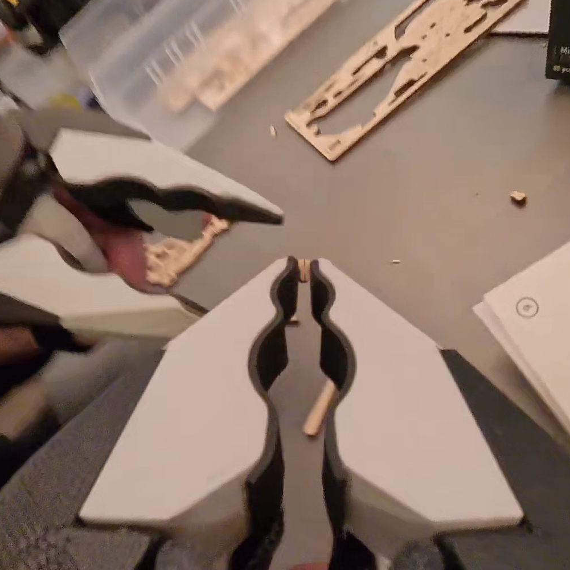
Question: need distance the spot at (537,119) to the spot at (57,504)
Use centimeters.
Answer: 27.9

Question: Check if the spot at (247,479) is closer to camera than the spot at (339,337). (Y/N)
Answer: Y.

Question: How far is the spot at (537,119) beyond the spot at (57,504) as seen from the camera? Use centimeters.
Answer: 18.5

Question: From this vantage point, how far off is the spot at (376,195)? Use centimeters.
Answer: 28.3

Question: quick q: the spot at (430,12) farther from cam than the spot at (558,162)? (Y/N)
Answer: Y.

